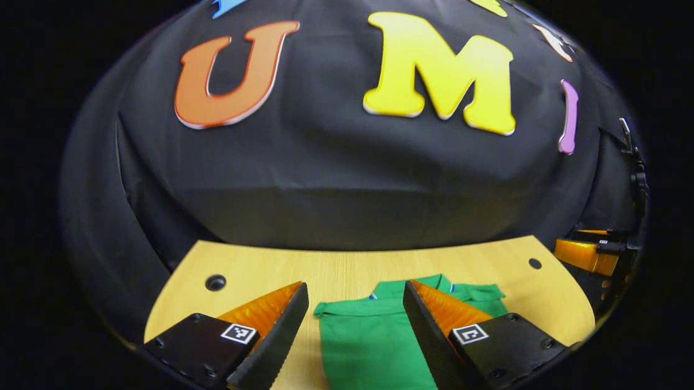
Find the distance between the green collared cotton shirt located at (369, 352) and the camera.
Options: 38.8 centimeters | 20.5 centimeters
20.5 centimeters
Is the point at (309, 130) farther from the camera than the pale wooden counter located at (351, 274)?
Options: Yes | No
No
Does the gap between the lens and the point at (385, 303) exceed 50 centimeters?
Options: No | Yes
No
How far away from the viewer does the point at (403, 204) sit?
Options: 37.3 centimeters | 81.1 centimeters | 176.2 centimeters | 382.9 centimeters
37.3 centimeters
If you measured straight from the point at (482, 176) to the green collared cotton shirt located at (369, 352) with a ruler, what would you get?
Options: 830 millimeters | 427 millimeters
427 millimeters
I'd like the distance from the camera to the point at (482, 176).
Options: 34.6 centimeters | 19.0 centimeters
34.6 centimeters
